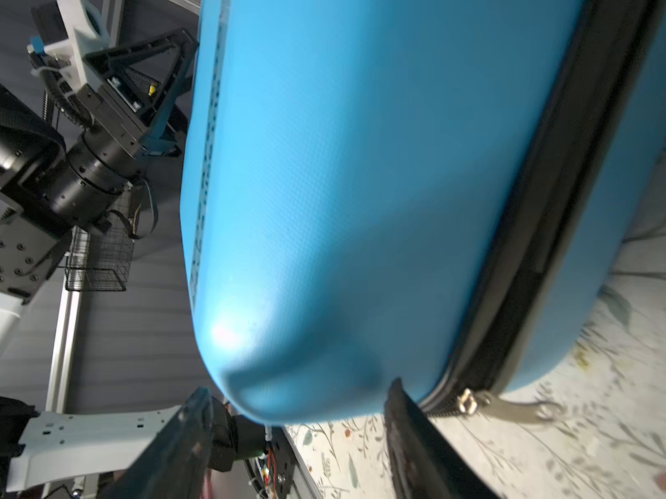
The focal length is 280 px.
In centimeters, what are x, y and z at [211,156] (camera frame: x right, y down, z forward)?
(-3.9, -2.8, 8.6)

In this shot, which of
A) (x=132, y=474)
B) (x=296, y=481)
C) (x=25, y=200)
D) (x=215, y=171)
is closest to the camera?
(x=132, y=474)

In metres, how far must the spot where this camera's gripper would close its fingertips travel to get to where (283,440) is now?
0.429

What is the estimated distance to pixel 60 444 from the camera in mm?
316

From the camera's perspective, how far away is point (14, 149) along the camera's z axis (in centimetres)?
21.0

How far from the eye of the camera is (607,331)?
6.84 inches

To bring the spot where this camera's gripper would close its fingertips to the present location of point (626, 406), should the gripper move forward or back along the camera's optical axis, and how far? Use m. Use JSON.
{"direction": "forward", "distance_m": 0.071}

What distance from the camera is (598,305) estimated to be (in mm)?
178

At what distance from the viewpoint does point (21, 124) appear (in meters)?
0.209

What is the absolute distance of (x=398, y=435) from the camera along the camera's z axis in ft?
0.280

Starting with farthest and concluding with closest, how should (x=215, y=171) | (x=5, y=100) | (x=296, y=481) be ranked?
(x=296, y=481), (x=5, y=100), (x=215, y=171)

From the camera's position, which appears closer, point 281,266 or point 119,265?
point 281,266

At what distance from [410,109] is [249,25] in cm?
4.3

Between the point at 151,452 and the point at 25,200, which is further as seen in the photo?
the point at 25,200

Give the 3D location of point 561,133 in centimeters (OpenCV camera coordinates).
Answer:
(6.1, -2.9, 8.3)

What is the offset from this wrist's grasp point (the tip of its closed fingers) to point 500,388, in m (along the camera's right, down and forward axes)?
(0.084, 0.007, 0.037)

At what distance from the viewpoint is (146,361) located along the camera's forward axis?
644mm

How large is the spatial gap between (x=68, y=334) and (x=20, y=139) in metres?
0.505

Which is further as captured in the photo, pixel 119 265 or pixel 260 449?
pixel 119 265

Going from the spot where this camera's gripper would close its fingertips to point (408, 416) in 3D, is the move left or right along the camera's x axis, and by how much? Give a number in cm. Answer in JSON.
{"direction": "right", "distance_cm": 3.3}

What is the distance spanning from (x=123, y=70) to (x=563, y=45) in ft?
0.882

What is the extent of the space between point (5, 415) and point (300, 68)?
526mm

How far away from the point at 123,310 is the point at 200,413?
2.281ft

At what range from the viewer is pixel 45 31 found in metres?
0.211

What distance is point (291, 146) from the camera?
67 mm

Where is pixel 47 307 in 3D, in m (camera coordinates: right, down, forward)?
(-0.595, 0.113, 0.518)

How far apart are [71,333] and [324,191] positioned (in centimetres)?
74.7
